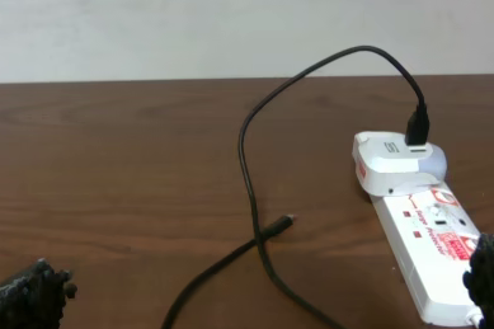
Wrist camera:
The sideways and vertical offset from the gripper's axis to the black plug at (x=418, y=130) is 13.8cm right and 6.5cm down.
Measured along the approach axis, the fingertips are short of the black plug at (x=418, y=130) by 23.9cm.
